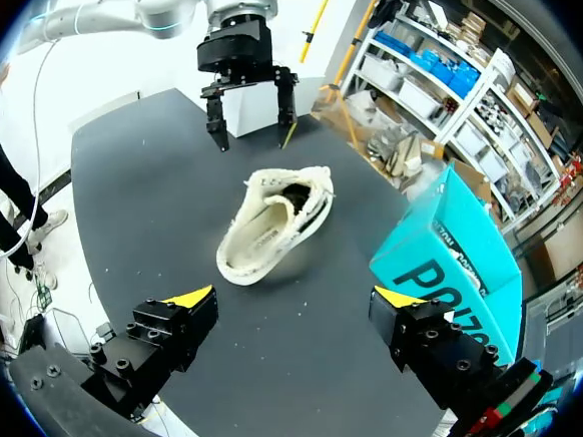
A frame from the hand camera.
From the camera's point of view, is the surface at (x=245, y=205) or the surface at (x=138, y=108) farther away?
surface at (x=138, y=108)
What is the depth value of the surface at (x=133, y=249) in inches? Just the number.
10.5
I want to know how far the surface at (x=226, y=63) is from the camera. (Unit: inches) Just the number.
6.7
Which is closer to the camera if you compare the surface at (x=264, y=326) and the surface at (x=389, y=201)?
surface at (x=264, y=326)
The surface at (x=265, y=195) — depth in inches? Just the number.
12.2
